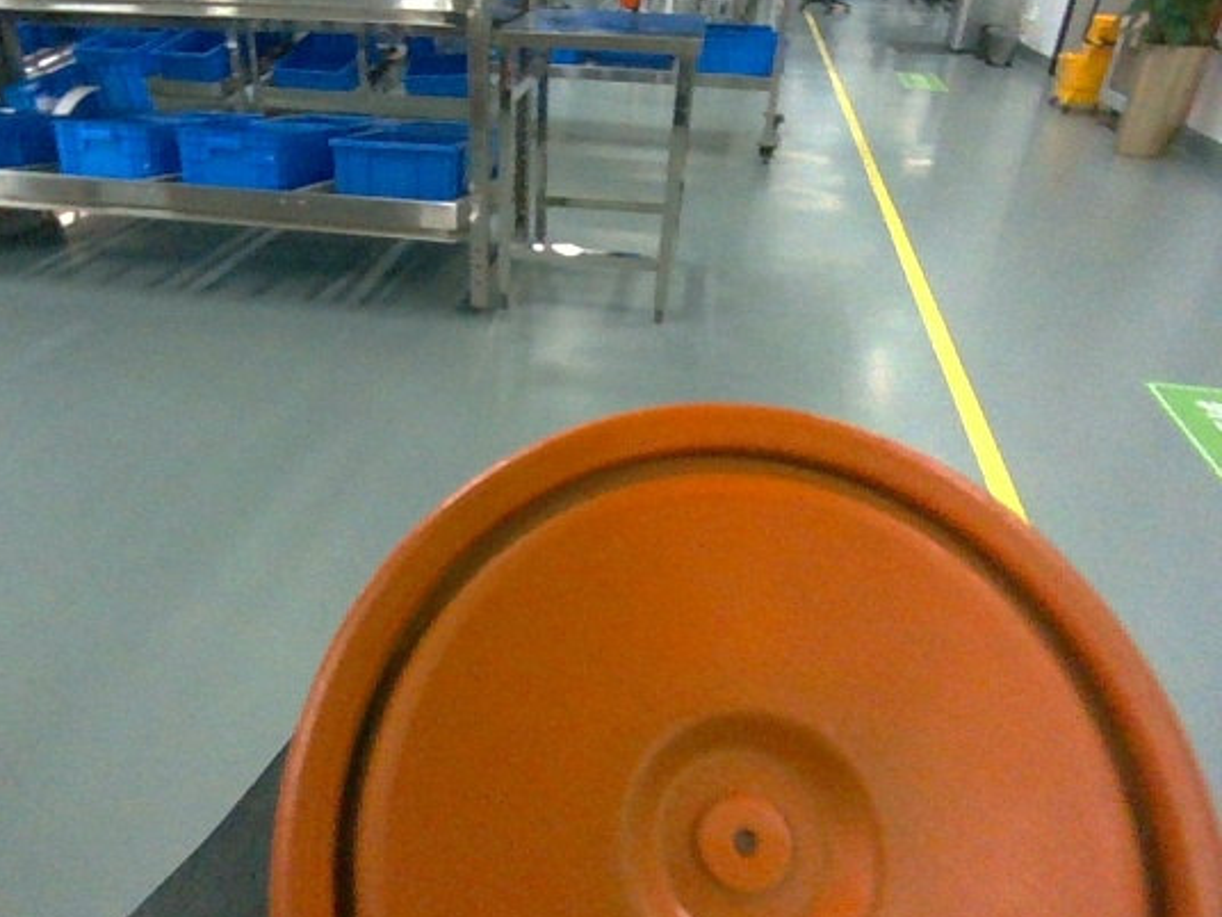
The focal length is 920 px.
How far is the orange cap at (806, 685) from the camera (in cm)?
8.0
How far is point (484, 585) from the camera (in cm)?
8.6
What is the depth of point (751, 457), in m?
0.085
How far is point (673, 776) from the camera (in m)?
0.084
